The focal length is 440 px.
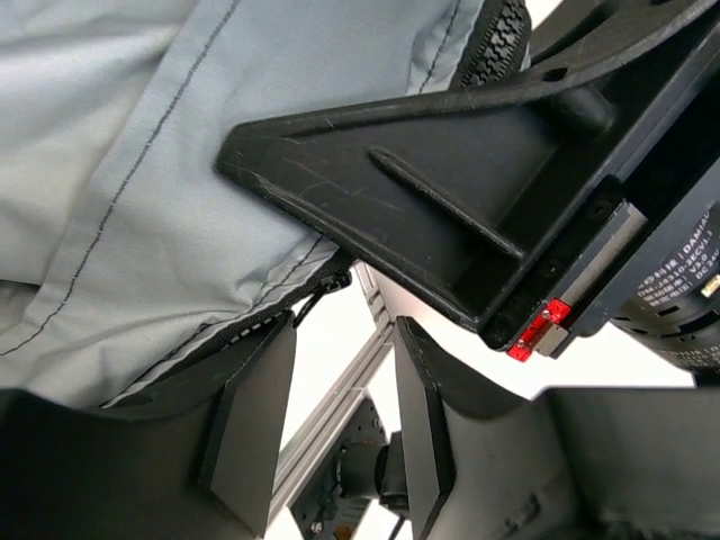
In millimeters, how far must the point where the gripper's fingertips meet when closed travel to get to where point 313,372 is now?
416

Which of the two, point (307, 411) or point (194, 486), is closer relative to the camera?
point (194, 486)

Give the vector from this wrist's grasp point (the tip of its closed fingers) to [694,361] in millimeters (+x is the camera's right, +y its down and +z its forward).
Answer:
(135, 17, 19)

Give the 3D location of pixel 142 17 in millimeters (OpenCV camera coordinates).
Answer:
(-49, -57, 98)

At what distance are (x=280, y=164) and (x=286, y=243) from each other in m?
0.02

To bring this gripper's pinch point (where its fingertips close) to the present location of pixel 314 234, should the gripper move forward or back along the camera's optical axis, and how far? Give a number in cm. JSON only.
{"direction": "back", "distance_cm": 3.0}

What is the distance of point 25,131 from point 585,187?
13.0cm

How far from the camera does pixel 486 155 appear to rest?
11.3 centimetres

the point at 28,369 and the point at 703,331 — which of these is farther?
the point at 703,331

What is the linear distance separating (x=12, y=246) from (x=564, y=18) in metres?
0.16

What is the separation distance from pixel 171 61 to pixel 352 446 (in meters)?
0.53

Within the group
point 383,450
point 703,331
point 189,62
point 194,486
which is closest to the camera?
point 194,486

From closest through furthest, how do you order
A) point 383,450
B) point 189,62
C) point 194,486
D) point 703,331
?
point 194,486 < point 189,62 < point 703,331 < point 383,450

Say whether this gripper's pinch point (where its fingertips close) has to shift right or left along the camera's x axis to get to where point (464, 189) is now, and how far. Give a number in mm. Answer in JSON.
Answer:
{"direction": "right", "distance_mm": 33}

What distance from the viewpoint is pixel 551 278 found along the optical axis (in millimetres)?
111

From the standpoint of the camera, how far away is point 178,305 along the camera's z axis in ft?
0.38

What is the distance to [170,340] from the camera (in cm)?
11.3

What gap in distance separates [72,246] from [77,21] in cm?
5.1

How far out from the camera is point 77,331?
0.11 meters

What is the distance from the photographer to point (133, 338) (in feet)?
0.36

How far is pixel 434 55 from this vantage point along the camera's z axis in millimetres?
108

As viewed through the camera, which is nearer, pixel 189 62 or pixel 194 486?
pixel 194 486

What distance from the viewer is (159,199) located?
0.10m

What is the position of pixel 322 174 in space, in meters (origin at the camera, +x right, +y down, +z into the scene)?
(-0.009, -0.023, 0.104)

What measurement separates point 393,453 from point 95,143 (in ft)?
1.62

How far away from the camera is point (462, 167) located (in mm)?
112

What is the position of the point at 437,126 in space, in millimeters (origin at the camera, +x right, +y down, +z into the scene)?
(18, -35, 106)
